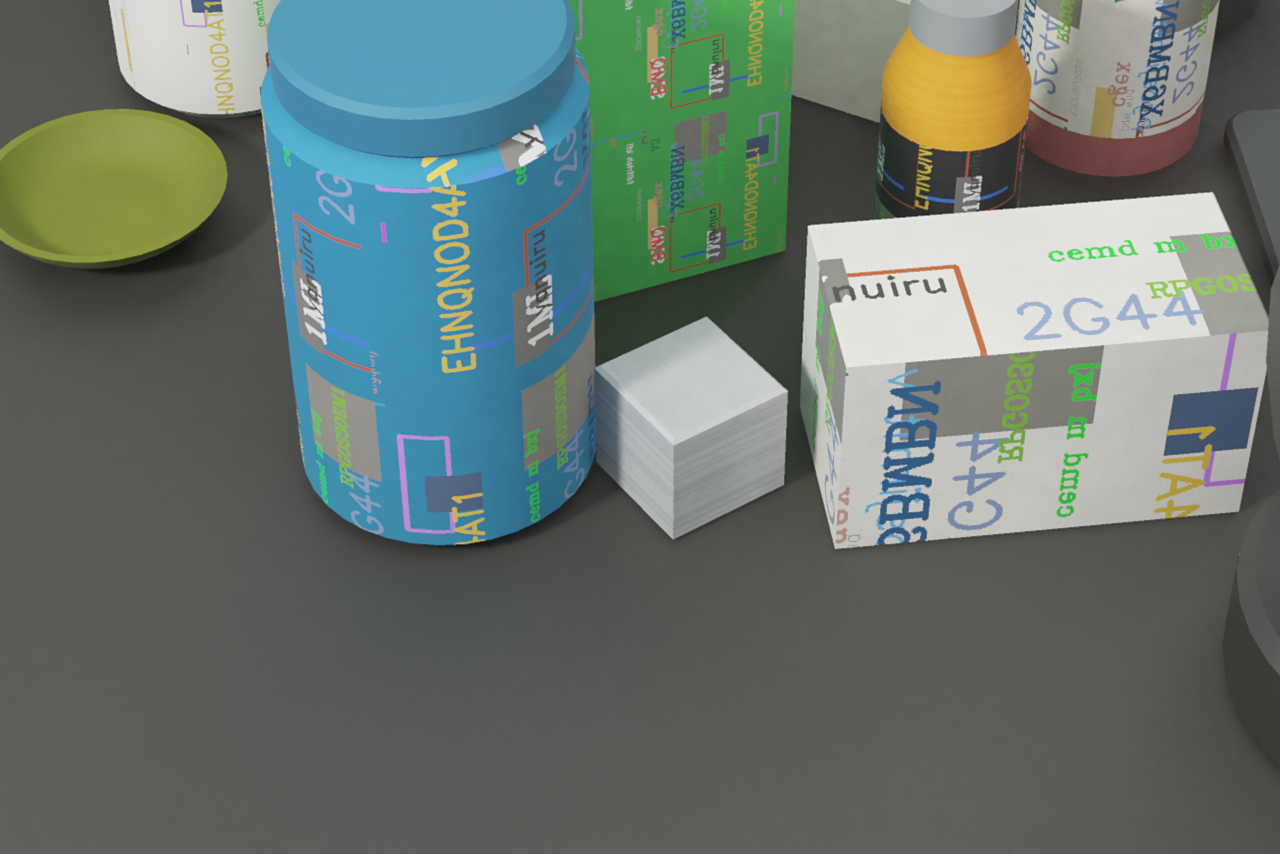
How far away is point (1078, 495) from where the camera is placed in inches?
30.17

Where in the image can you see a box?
(1029, 368)

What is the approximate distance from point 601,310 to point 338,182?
0.172 m

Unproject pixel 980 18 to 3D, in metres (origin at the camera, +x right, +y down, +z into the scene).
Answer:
(0.094, -0.113, 0.778)

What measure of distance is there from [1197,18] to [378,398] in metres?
0.294

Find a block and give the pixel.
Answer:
(690,426)

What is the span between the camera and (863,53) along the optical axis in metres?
0.896

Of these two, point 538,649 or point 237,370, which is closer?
point 538,649

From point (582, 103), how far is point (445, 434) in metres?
0.096

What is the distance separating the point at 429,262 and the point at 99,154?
0.763 ft

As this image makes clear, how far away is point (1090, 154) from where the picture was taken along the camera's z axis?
0.886m

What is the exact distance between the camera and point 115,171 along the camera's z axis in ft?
2.912

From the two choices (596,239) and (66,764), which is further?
(596,239)

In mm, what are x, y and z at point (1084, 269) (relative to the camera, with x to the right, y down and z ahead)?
(118, -42, 751)

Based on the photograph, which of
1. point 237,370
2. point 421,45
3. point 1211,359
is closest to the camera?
point 421,45

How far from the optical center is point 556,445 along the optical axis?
75.7 centimetres

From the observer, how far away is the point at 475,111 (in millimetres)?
673

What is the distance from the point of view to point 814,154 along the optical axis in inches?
35.40

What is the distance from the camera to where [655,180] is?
2.702 ft
